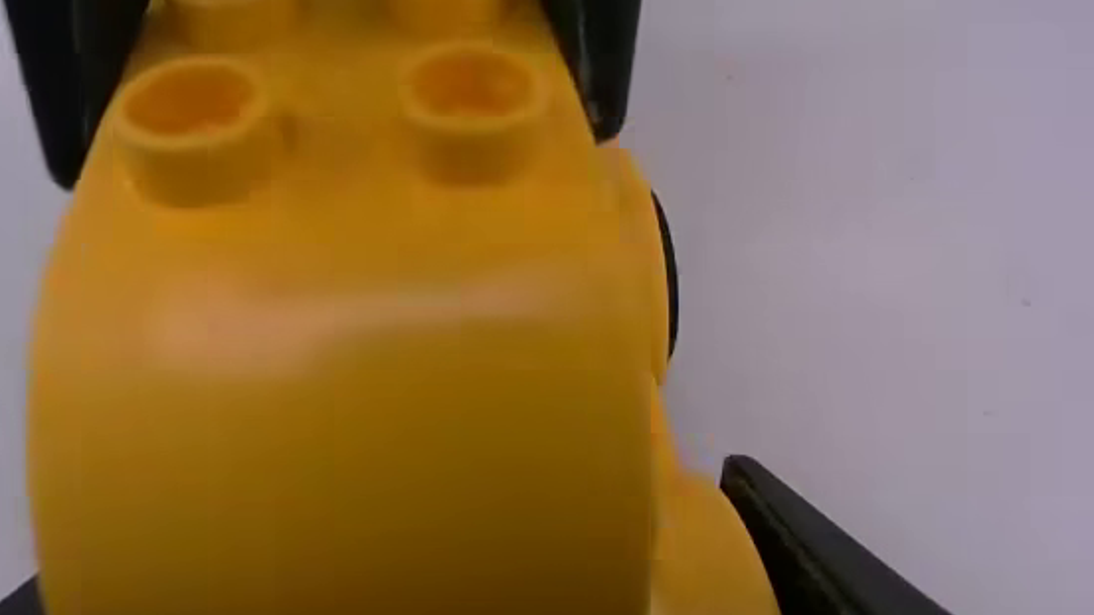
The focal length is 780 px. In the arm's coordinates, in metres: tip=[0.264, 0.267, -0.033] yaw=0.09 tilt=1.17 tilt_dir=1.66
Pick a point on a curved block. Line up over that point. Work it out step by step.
Curved block: at (345, 471)
Where the gripper would land: (469, 505)
Offset right in the image ≈ -0.007 m
Offset up in the image ≈ -0.018 m (measured in the arm's xy plane; from this camera angle, the point appears above the landing spot)
Image right, in the arm's axes = (cos(yaw), sin(yaw)) = (cos(0.09), sin(0.09)) = (0.996, 0.090)
Image up, in the arm's axes = (-sin(yaw), cos(yaw)) = (-0.090, 0.996)
Move = offset right * image right + offset up * image up = -0.007 * (0.996, 0.090) + (-0.018) * (-0.090, 0.996) = (-0.005, -0.019) m
Goal = tip + move = (0.264, 0.267) + (-0.005, -0.019) = (0.259, 0.248) m
Length of the move = sqrt((-0.005)^2 + (-0.019)^2) = 0.01965 m
Lined up to begin with (within 0.02 m)? 0.01965 < 0.02, so yes
